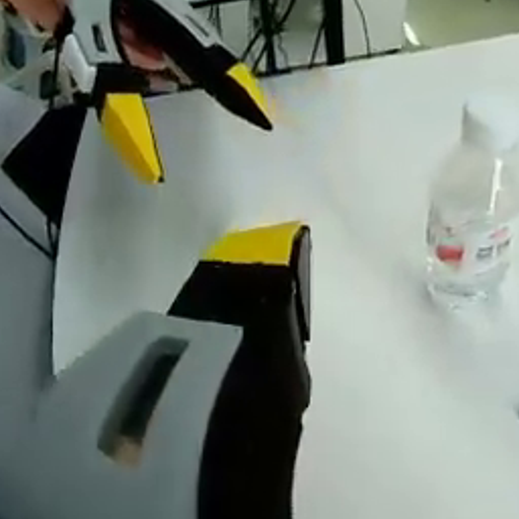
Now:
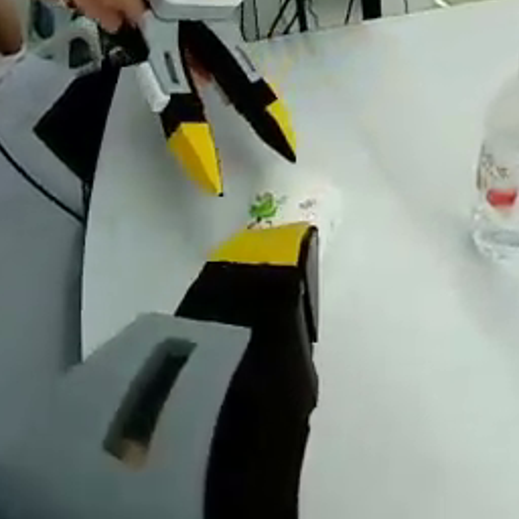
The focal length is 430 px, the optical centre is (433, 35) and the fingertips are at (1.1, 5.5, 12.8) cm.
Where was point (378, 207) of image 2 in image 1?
[340, 253]
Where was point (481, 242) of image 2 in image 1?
[435, 292]
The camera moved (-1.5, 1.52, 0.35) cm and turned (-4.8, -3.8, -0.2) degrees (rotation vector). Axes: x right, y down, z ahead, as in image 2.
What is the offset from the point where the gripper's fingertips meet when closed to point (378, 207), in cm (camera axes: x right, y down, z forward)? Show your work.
In image 1: (340, 253)
Lens distortion: too large to triangulate
Depth ≈ 32.7 cm
Right of the camera ≈ -4.5 cm
Down from the camera ≈ 14.0 cm
From the fingertips = (right, down, depth) - fingertips = (-4.5, 14.0, 32.7) - (1.1, 5.5, 12.8) = (-5.6, 8.5, 19.9) cm
Between the fingers? no
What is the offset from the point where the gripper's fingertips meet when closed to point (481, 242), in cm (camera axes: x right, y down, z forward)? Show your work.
In image 1: (435, 292)
Lens distortion: too large to triangulate
Depth ≈ 28.4 cm
Right of the camera ≈ 3.5 cm
Down from the camera ≈ 15.0 cm
From the fingertips = (right, down, depth) - fingertips = (3.5, 15.0, 28.4) - (1.1, 5.5, 12.8) = (2.4, 9.5, 15.6) cm
Between the fingers? no
